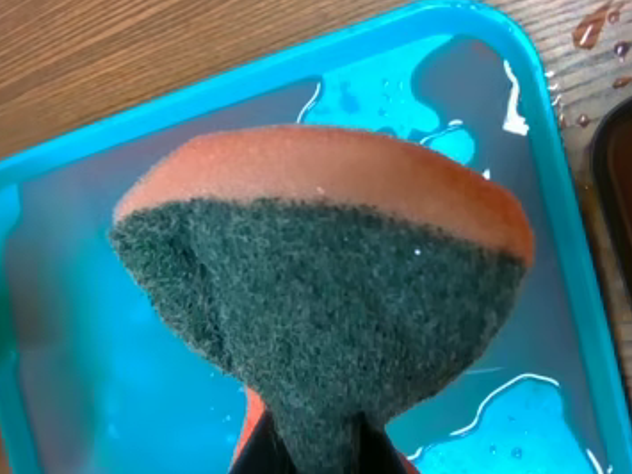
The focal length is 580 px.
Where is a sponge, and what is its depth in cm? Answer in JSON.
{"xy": [324, 252], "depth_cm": 7.2}
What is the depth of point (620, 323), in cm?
26.8
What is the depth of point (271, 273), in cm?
7.4
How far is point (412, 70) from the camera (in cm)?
28.9
